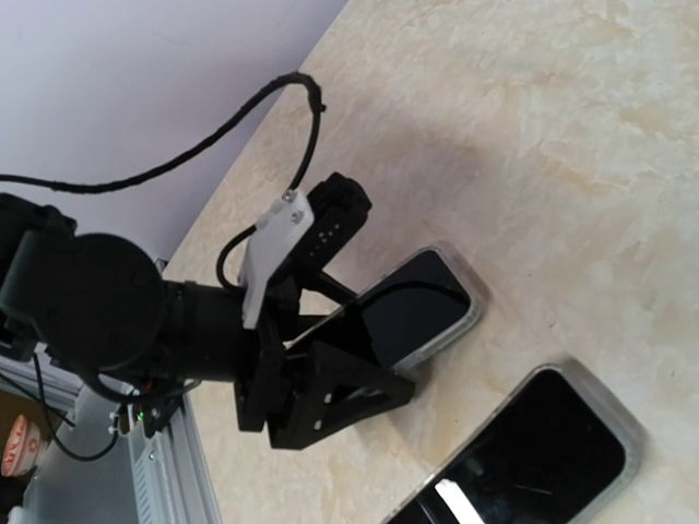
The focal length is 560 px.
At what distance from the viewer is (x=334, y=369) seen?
0.949ft

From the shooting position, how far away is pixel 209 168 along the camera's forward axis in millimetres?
796

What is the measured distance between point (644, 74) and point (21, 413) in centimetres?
104.9

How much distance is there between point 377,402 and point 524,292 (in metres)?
0.109

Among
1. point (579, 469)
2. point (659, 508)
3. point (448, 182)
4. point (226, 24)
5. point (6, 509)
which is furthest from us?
point (6, 509)

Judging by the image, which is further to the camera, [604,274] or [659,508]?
[604,274]

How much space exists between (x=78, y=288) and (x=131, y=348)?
34mm

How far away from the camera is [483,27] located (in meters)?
0.455

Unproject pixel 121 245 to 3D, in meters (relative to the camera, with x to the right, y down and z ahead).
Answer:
(-0.095, -0.007, 0.228)

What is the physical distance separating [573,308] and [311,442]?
6.50 inches

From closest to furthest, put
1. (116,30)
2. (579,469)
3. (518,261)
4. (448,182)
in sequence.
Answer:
(579,469)
(518,261)
(448,182)
(116,30)

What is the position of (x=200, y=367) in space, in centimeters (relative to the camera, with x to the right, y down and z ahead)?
(-8.0, 5.8, 30.1)

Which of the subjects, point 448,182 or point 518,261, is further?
point 448,182

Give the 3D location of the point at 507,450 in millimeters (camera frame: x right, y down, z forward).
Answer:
(83, 96, 269)

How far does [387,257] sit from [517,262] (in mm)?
119

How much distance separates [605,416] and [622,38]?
24.8 cm

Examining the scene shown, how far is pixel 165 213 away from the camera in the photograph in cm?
80.5

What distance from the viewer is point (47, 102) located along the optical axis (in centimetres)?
66.8

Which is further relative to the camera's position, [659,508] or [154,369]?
[154,369]

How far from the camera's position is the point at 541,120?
1.185 ft

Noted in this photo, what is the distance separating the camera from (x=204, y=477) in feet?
1.585

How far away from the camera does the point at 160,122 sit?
74.0 cm

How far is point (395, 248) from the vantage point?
42.1 cm
